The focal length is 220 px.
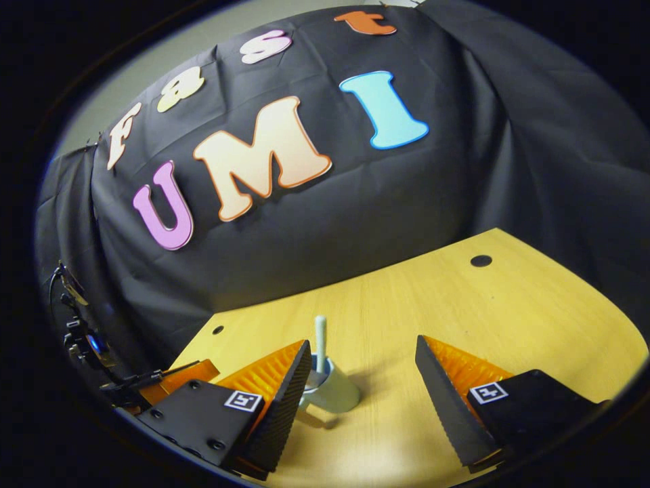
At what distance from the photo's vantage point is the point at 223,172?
578 mm

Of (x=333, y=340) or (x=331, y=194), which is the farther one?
(x=331, y=194)

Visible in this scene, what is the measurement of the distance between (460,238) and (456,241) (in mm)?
16

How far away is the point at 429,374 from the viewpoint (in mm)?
95

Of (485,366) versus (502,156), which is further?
(502,156)

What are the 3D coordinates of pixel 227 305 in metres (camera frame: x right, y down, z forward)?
(-0.373, 0.253, 0.734)

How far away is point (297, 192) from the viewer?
22.86 inches

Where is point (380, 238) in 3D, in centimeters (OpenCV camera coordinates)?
(15.2, -1.8, 58.0)

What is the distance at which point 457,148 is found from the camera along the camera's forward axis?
466 mm

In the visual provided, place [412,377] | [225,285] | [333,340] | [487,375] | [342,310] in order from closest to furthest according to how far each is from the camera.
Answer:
1. [487,375]
2. [412,377]
3. [333,340]
4. [342,310]
5. [225,285]

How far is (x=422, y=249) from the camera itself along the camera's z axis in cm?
57.4

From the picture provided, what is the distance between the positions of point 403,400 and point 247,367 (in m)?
0.22

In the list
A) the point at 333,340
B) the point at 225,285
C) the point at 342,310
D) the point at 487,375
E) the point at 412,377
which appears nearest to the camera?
the point at 487,375

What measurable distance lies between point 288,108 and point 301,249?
1.586 feet

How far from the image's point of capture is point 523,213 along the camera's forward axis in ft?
1.52

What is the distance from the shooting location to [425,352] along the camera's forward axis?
0.362 feet

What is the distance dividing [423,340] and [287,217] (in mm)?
534

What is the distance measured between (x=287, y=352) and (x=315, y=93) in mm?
693

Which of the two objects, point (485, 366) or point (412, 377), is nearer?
point (485, 366)

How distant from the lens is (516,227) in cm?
48.3

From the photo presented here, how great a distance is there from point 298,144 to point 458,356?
61.5cm

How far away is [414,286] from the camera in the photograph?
44.2 centimetres

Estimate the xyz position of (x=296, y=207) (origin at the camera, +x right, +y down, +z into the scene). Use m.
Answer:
(-0.081, -0.113, 0.591)
